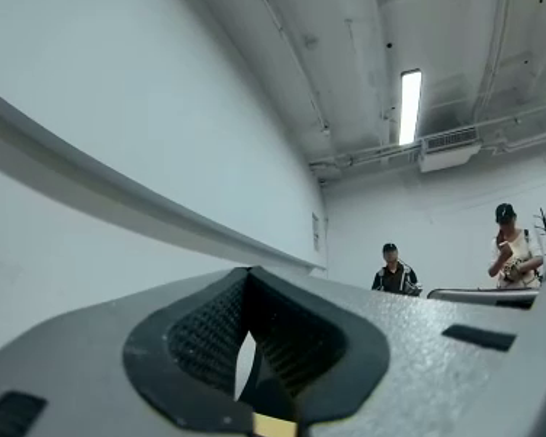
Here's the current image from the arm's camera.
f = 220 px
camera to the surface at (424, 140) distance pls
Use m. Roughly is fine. It's 3.00 m away.
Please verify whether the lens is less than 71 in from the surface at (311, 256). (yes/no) No
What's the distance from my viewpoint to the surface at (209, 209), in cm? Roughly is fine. Depth: 118 cm.
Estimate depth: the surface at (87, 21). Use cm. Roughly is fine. 45 cm from the camera.
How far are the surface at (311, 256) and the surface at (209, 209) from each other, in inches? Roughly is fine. Just about 85 in.
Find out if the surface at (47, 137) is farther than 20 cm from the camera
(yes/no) Yes
